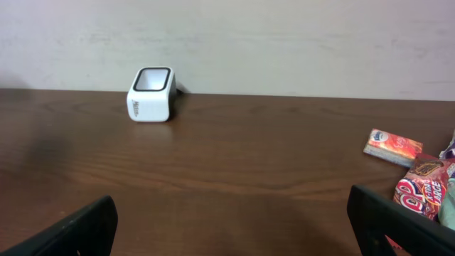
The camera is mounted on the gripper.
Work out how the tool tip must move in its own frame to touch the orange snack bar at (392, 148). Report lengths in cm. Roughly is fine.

You'd move 26cm right, 11cm down and 25cm forward.

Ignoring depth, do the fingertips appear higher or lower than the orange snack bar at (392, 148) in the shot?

In the shot, the fingertips appear lower than the orange snack bar at (392, 148).

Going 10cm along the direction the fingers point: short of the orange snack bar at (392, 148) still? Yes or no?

Yes.

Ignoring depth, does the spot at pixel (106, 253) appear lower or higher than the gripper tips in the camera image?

The spot at pixel (106, 253) is lower in the camera image.

